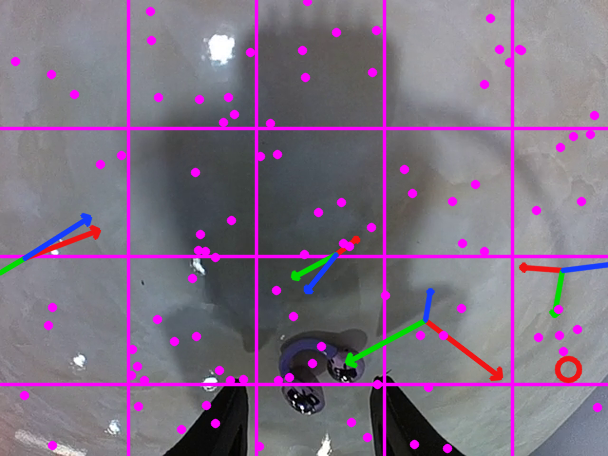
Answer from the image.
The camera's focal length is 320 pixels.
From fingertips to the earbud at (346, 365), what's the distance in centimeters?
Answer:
1.7 cm
